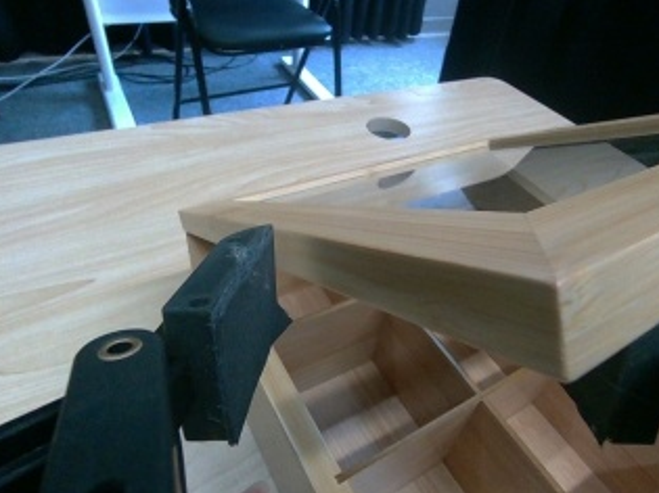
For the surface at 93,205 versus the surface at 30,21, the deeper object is the surface at 30,21.
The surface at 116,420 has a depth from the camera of 2.2 inches.
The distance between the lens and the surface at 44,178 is 15.2 inches.
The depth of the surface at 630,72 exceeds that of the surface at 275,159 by 27.3 inches.
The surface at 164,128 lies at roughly 18.0 inches from the camera.
